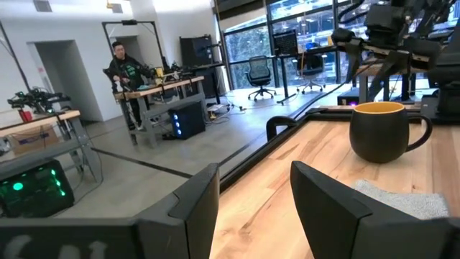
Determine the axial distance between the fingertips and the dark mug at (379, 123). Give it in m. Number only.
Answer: 0.308
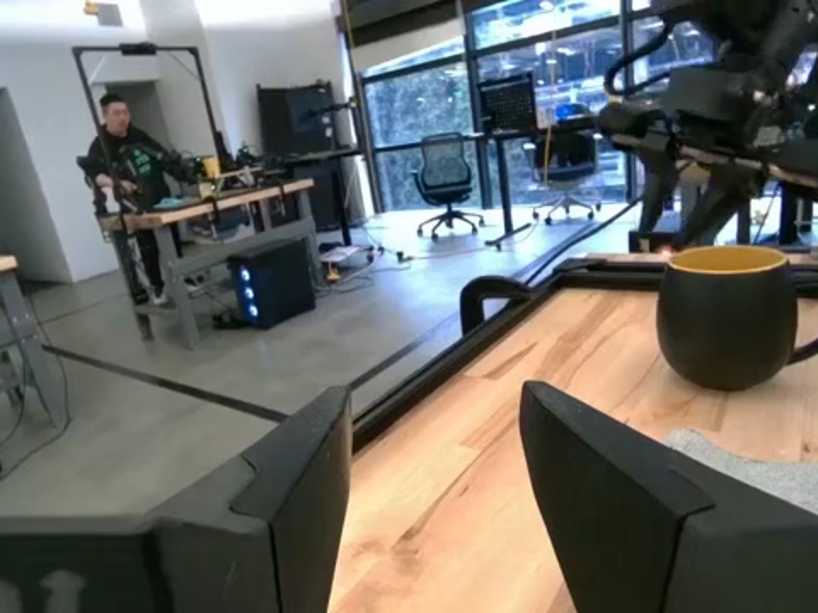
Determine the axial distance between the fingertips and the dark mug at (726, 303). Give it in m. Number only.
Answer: 0.308
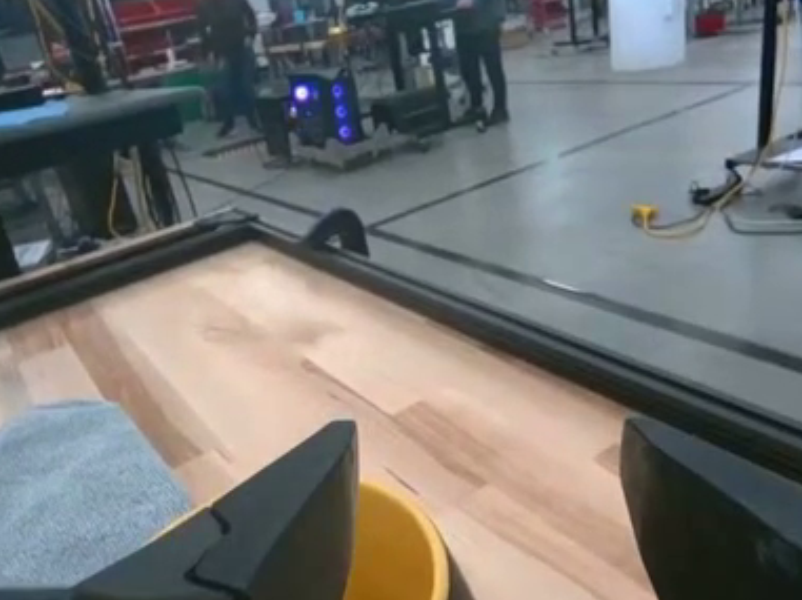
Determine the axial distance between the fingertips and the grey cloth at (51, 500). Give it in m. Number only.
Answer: 0.202
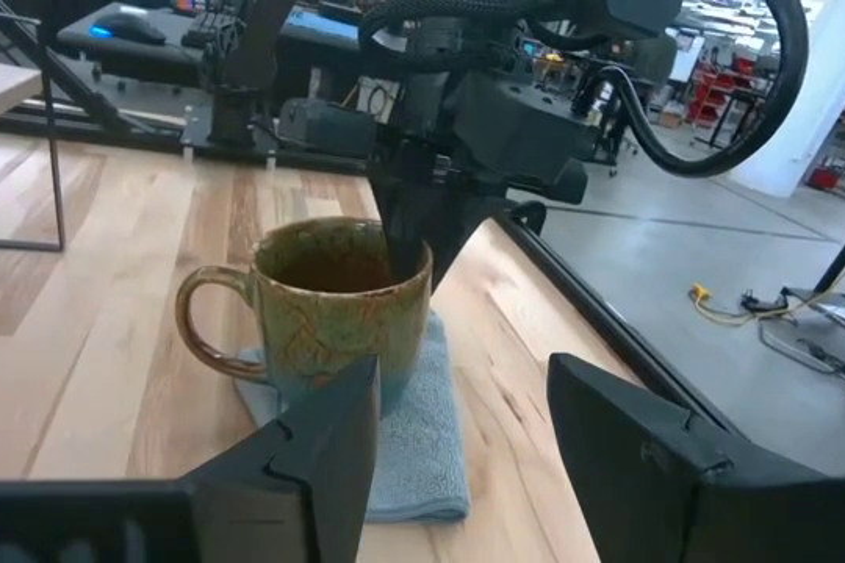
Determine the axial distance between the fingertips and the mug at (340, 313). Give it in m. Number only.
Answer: 0.129
